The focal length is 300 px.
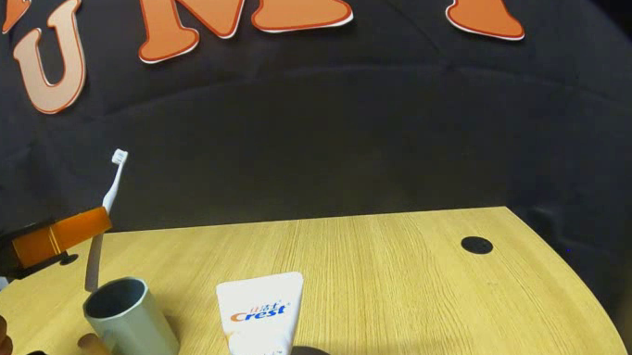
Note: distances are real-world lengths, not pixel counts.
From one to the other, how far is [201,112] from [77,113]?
11.08 inches

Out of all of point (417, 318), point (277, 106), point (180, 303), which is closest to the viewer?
point (417, 318)

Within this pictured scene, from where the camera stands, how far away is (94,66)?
406 millimetres

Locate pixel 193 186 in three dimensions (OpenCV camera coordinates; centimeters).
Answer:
(-22.0, 1.4, 50.4)

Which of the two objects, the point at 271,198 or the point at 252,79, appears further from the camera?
the point at 271,198

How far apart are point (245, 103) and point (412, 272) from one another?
0.361 m

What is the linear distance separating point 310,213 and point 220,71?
0.309 meters

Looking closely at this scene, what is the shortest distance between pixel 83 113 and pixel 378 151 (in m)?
0.550

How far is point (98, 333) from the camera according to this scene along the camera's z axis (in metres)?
0.173

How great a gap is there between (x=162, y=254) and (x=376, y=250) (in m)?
0.352

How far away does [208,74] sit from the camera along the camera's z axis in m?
0.421

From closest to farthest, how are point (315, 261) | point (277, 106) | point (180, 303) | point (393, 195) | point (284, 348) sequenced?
point (284, 348), point (180, 303), point (315, 261), point (277, 106), point (393, 195)

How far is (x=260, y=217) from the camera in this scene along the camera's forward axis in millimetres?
525

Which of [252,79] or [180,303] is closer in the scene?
[180,303]

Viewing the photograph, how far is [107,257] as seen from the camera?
443 millimetres

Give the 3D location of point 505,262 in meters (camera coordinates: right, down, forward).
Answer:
(0.270, 0.111, 0.335)

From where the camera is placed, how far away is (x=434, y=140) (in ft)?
1.460

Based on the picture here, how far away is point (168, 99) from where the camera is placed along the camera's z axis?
43.9cm

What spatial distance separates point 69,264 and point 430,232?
0.684 m

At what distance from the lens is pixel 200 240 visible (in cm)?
47.9

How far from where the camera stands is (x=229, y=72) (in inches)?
16.50

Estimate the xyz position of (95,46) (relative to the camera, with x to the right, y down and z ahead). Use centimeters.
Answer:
(-37.4, -31.1, 38.9)

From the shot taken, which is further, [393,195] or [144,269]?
[393,195]
